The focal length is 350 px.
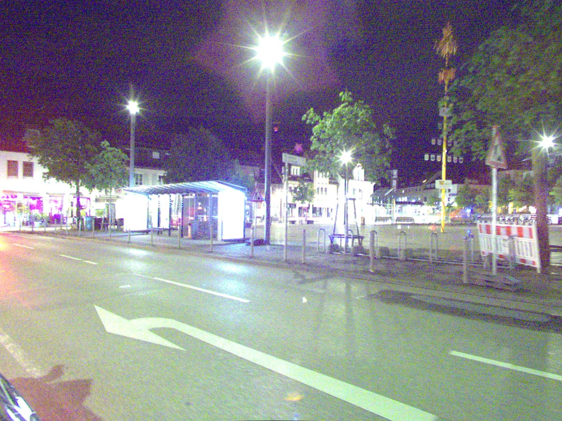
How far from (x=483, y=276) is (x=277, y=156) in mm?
51464

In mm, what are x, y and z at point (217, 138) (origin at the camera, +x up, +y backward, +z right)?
(7212, -35864, -6545)

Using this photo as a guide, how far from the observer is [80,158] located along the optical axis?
25.9 meters

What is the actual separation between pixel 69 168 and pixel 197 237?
14.4 m

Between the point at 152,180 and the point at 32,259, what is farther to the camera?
the point at 152,180

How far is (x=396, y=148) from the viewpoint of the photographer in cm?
1232

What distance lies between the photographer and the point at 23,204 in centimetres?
3332

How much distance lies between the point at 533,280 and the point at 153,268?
8623 millimetres

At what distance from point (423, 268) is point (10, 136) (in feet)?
131

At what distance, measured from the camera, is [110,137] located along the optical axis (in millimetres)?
40981

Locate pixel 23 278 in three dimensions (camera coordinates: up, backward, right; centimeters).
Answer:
(-145, -769, -569)

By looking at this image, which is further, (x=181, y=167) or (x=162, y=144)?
(x=162, y=144)

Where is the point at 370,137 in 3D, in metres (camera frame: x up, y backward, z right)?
(2.31, -11.34, 2.88)

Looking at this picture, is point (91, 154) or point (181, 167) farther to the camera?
point (181, 167)

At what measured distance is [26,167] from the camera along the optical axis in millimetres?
33610

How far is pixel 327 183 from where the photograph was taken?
58.8 m

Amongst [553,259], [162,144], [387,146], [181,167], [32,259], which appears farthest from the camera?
[162,144]

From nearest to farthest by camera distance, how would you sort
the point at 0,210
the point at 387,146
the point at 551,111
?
the point at 551,111 < the point at 387,146 < the point at 0,210

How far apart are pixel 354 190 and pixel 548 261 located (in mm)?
55284

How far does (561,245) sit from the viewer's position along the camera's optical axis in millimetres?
8676

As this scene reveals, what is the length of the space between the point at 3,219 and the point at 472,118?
133ft

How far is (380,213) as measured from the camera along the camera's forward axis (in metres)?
46.8

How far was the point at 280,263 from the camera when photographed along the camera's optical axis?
9.51m
